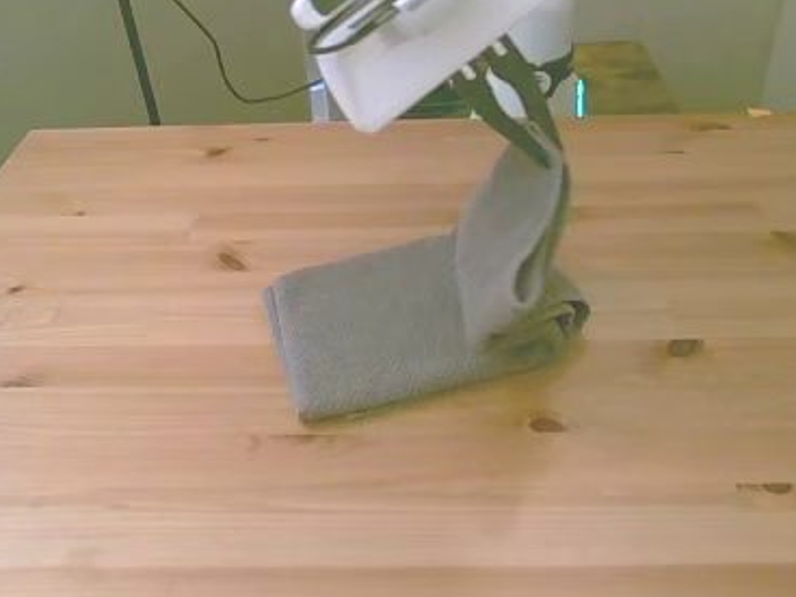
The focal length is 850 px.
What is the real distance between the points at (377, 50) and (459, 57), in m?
0.062
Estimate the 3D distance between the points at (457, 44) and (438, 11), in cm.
2.6
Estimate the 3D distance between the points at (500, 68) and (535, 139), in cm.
5.9
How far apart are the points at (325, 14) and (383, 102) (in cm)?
7.4
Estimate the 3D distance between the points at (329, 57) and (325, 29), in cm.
1.9
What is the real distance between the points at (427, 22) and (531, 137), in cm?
11.5
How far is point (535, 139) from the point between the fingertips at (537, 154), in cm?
1.8
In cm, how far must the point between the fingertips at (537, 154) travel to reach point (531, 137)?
1.9
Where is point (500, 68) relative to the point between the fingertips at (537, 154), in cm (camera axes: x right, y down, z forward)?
-3.1, -6.1, -2.9
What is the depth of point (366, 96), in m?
0.585
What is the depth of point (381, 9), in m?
0.573
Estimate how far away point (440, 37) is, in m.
0.585
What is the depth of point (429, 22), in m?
0.582
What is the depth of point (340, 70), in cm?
57.7
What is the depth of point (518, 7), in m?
0.590
